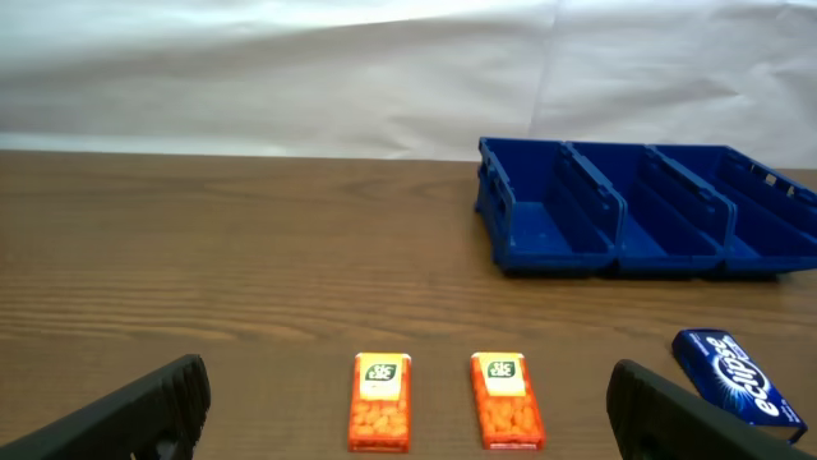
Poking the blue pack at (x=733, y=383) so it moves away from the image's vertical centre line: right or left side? Left
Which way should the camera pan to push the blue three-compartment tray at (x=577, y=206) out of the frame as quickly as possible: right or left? Left
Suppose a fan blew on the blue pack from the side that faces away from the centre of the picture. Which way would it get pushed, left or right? Left
